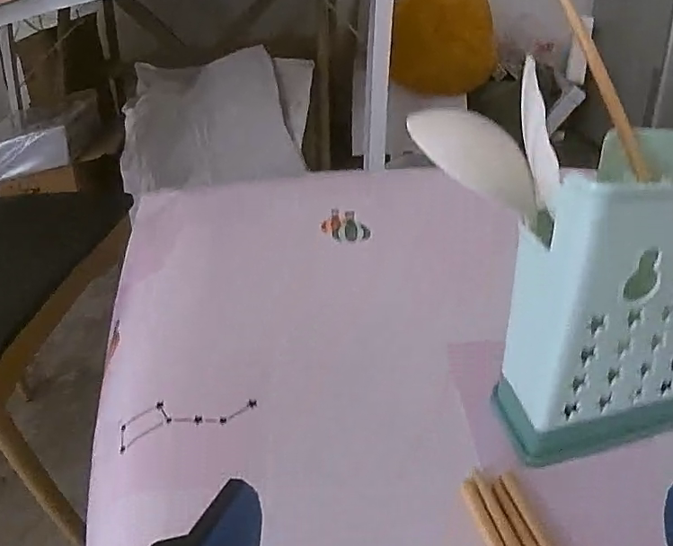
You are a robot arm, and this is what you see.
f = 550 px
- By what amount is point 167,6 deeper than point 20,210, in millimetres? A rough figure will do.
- 1076 millimeters
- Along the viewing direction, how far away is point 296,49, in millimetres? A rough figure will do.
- 1657 millimeters
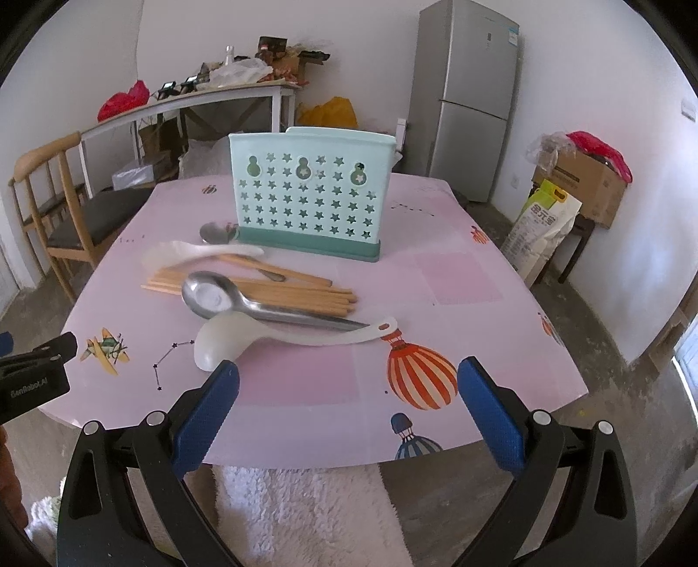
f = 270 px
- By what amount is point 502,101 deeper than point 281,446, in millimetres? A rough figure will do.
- 1193 millimeters
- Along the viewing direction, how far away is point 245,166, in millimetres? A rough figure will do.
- 263 millimeters
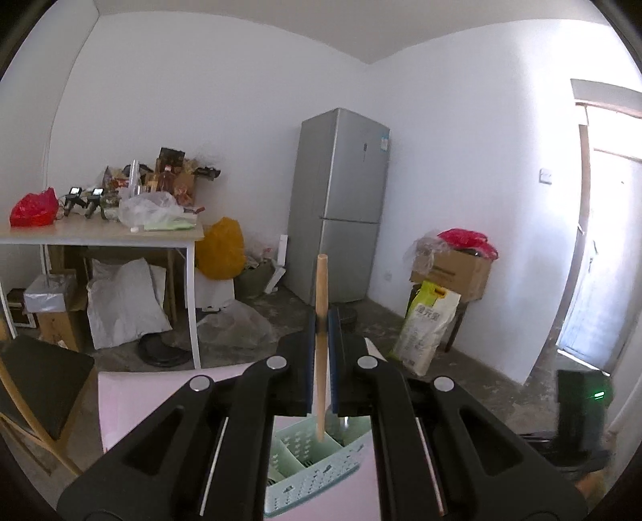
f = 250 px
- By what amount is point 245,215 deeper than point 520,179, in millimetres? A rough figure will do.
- 921 millimeters
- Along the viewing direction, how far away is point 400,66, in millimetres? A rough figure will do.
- 1906 millimeters
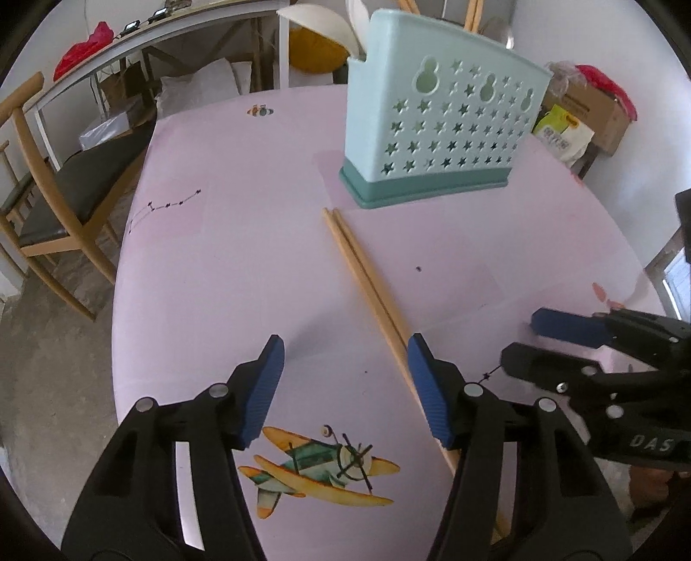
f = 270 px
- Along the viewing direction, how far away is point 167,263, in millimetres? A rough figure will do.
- 154 millimeters
